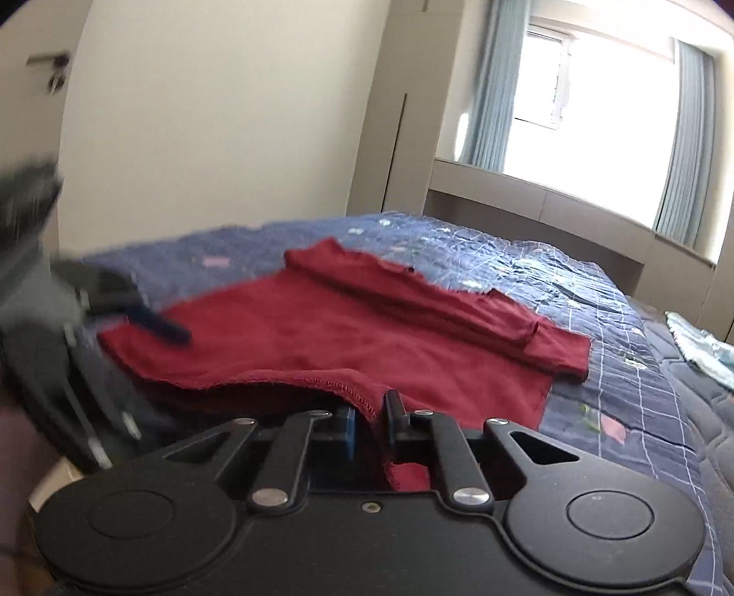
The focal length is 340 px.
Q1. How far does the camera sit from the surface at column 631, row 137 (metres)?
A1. 1.629

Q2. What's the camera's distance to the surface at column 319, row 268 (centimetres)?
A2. 50.0

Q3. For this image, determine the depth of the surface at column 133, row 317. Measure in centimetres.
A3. 20.7

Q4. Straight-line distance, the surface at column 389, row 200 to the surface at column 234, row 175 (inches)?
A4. 40.6

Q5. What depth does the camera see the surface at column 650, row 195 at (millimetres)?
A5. 1645

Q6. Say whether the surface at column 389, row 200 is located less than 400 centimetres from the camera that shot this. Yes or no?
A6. Yes.

